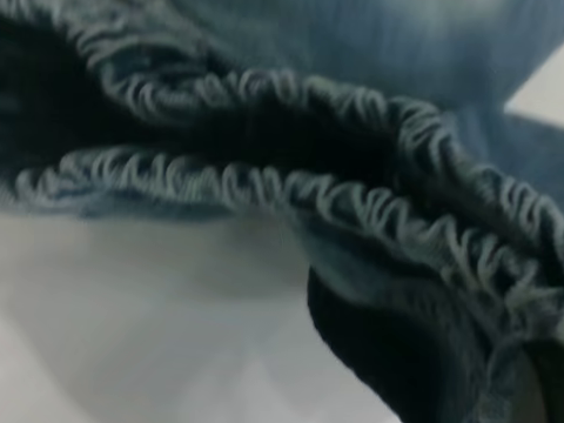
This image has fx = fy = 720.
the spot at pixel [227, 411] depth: 14 inches
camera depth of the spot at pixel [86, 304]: 12 inches
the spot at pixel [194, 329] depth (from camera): 13 inches
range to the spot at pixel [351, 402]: 18 inches
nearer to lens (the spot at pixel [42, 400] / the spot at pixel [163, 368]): the spot at pixel [42, 400]
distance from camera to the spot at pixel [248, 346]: 15 inches
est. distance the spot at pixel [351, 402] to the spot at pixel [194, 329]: 6 inches
